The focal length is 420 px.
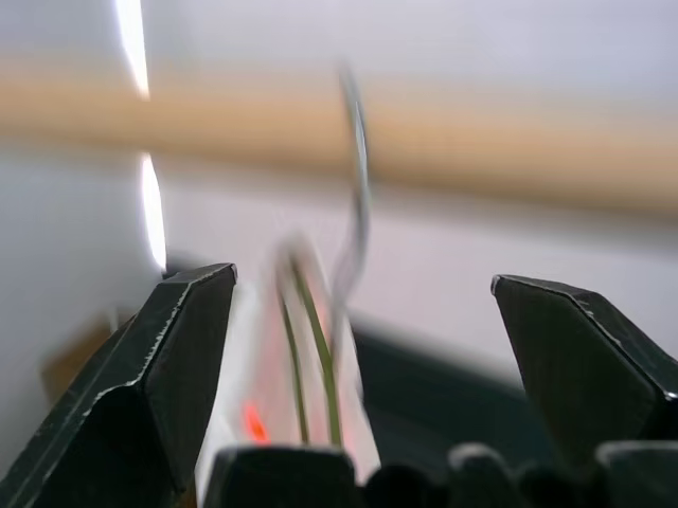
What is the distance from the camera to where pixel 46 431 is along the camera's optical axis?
5.5 cm

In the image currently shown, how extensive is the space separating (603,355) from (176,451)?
0.071 meters

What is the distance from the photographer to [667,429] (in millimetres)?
59

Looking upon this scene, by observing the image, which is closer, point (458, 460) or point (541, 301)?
point (458, 460)

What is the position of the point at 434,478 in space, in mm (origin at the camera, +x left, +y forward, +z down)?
(-14, 57, 31)

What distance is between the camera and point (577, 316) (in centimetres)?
7.4

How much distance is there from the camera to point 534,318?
8.8 cm

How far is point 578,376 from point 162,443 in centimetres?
7.0

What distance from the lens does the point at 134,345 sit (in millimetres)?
63

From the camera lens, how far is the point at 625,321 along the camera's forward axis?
71 mm

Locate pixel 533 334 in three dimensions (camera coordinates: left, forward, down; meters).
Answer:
(-0.043, 0.088, 0.018)

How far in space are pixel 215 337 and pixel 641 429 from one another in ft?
0.252

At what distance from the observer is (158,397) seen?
0.061m

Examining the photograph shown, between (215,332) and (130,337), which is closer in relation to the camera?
(130,337)

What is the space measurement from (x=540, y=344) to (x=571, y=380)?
1.1 centimetres

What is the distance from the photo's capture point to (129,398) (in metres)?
0.058

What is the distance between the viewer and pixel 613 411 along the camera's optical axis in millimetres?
66

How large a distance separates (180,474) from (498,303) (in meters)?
0.079

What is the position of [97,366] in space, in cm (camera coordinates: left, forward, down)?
(3.4, 6.1, 1.7)

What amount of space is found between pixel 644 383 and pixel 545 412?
0.98 inches
